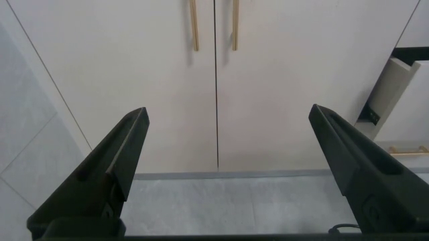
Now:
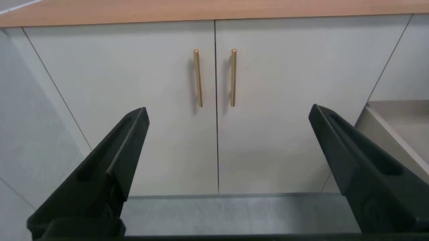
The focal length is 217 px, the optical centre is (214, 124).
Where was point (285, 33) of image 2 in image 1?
out of view
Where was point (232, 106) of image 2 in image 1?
[234, 50]
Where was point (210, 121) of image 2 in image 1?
[208, 75]
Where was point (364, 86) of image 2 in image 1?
[391, 28]
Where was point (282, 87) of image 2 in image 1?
[294, 28]
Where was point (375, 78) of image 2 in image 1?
[406, 16]
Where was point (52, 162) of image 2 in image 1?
[20, 119]
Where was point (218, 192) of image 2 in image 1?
[217, 169]
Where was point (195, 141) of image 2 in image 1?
[191, 102]
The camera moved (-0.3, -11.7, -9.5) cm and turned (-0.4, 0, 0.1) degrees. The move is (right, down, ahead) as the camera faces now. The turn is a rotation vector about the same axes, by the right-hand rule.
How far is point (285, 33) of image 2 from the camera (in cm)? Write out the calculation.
Match in image 1: out of view, so can't triangulate
Depth ≈ 46.5 cm
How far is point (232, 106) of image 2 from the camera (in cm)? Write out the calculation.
Match in image 1: (234, 50)
Lens distortion: small
Without the rotation = (234, 50) rotated by (0.4, 0, -0.1) degrees = (234, 48)
Disparity in y = 48 − 106 = -58 px
Pixels from centre = 48 − 124 = -76 px
Depth = (focal length × move down − pixels from centre × move ahead) ÷ disparity = (217 × (-11.7) − (-76) × (-9.5)) ÷ (-58) = (-2538.9 − 722) ÷ (-58) = -3260.9 ÷ (-58) = 56.2 cm
